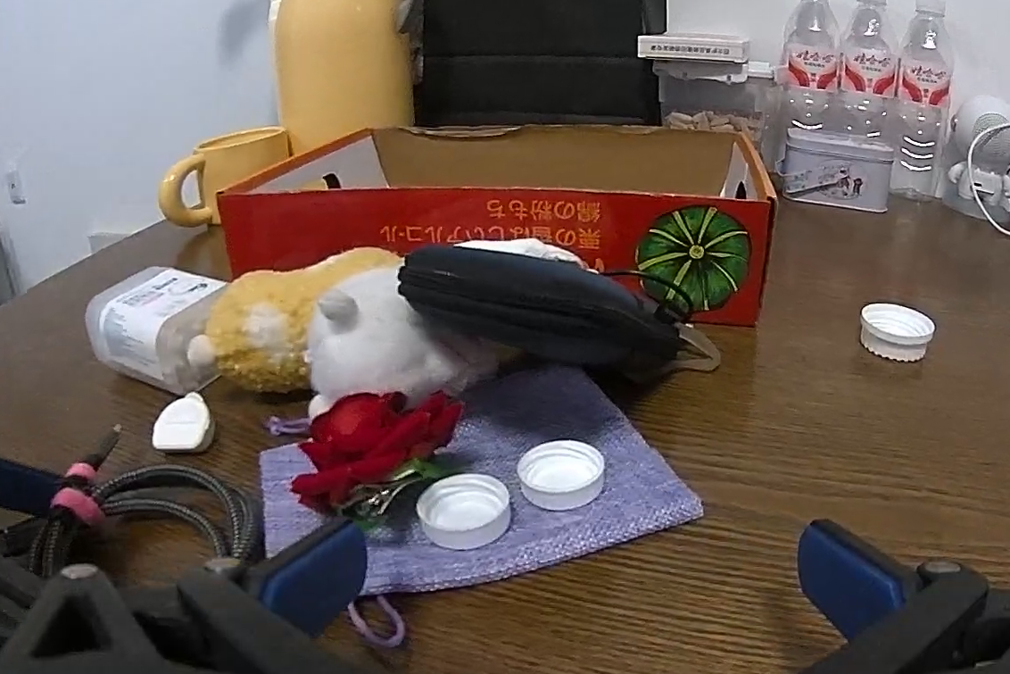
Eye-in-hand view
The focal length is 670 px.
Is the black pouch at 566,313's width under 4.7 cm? Yes.
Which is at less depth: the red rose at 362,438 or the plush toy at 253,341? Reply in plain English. The red rose is in front.
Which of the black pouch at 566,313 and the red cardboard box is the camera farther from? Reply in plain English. I think the red cardboard box.
